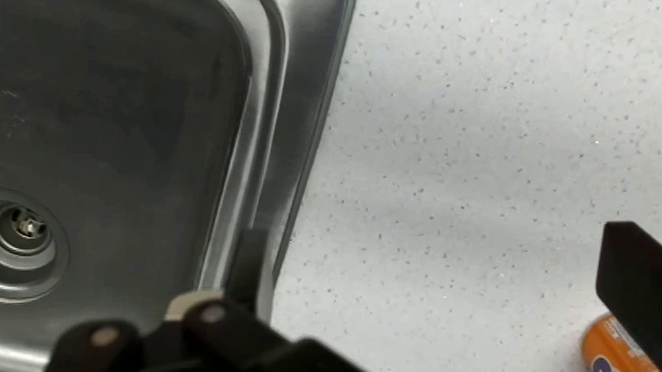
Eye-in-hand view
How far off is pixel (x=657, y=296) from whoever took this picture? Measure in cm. 13.2 cm.
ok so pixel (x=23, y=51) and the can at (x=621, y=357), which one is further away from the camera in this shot Pixel (x=23, y=51).
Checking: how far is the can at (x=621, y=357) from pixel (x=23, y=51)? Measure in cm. 49.0 cm.
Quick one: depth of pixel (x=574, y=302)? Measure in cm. 44.4 cm.
